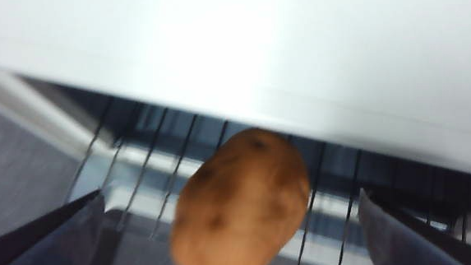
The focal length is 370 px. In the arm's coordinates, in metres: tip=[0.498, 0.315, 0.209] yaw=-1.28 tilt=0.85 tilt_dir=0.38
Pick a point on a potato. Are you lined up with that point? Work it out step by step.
Potato: at (242, 206)
Spot straight below the gripper: (246, 226)
Gap right in the picture ≈ -0.002 m
Gap up in the picture ≈ 0.009 m
Picture right, in the arm's axes = (cos(yaw), sin(yaw)) = (cos(-1.28), sin(-1.28)) = (0.287, -0.958)
Picture up, in the arm's axes = (-sin(yaw), cos(yaw)) = (0.958, 0.287)
Move = gap right × picture right + gap up × picture up = -0.002 × (0.287, -0.958) + 0.009 × (0.958, 0.287) = (0.008, 0.004) m
Goal = tip + move = (0.498, 0.315) + (0.008, 0.004) = (0.506, 0.319) m
Distance to move = √(0.008² + 0.004²) = 0.009 m
Lined up (within 0.02 m)? 0.009 < 0.02, so yes
